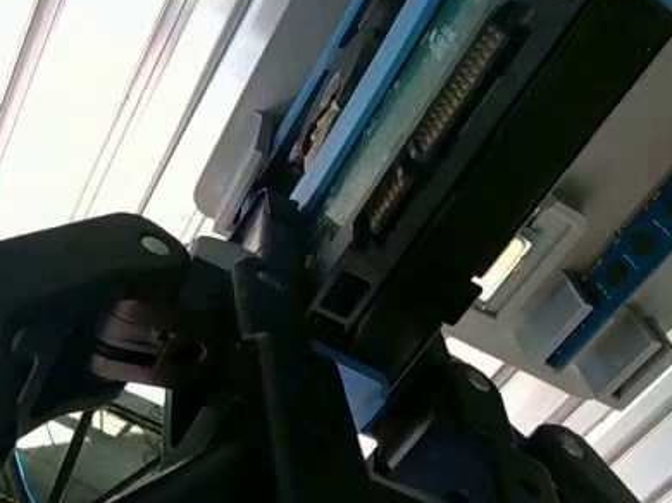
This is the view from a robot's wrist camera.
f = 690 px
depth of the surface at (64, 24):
9.6 inches
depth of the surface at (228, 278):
4.4 inches
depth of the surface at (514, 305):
11.2 inches
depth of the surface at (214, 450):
3.3 inches
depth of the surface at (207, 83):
10.1 inches
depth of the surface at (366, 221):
4.5 inches
